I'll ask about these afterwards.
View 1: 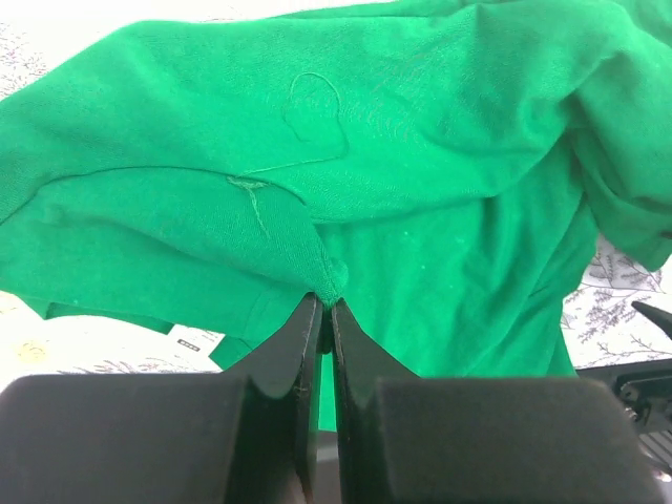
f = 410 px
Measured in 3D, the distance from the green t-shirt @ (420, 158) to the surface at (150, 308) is 0.18 m.
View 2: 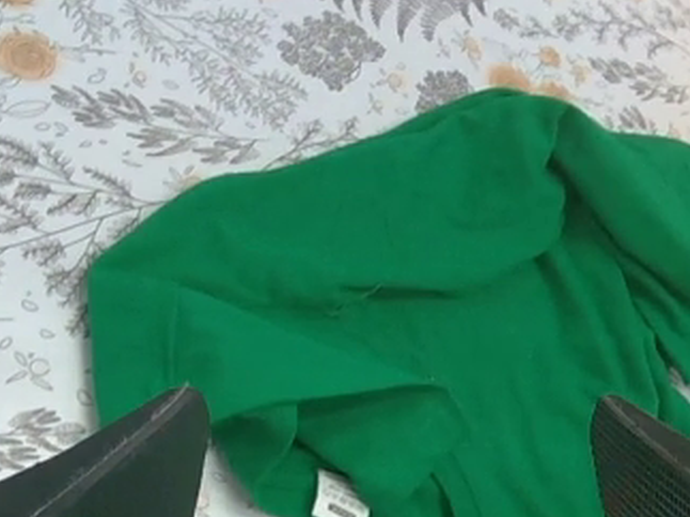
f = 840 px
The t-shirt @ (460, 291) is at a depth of 0.50 m.
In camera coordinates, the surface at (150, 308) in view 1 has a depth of 0.24 m.
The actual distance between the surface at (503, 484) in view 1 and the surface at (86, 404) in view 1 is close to 0.03 m.
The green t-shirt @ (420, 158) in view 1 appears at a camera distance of 0.24 m.
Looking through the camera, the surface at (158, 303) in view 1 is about 0.24 m away.
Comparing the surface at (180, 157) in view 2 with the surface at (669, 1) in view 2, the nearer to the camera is the surface at (180, 157) in view 2.
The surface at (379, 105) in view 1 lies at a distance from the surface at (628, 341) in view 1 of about 0.31 m.
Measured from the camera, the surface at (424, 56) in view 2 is 0.56 m away.
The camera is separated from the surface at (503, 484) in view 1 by 0.03 m.
